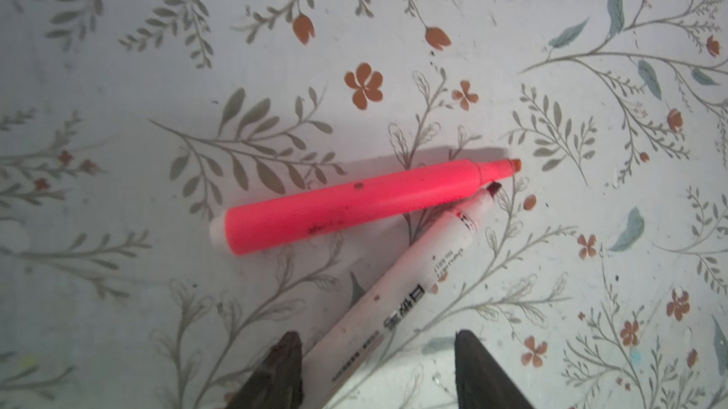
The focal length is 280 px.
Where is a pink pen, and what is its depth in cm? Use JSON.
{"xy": [260, 225], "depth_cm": 9.4}
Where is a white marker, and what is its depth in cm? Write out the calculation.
Position in the image: (339, 353)
Edges: (303, 392), (500, 185)
Span in the image = sqrt((500 - 303)**2 + (392 - 185)**2) = 286 px
Physical span ~ 10.3 cm
Distance from the camera = focal length * physical span / span in the image = 280 * 10.3 / 286 = 10.1 cm
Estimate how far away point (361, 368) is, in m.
0.113
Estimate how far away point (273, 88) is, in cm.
10.9
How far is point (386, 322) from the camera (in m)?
0.098
